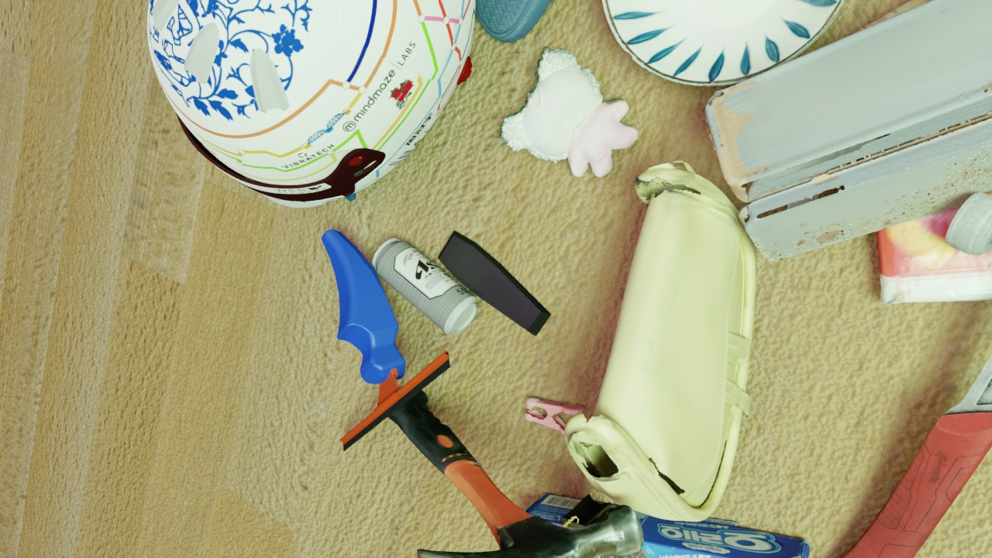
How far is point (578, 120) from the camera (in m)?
0.579
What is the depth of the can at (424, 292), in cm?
67.6
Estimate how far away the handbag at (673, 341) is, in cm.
50.8
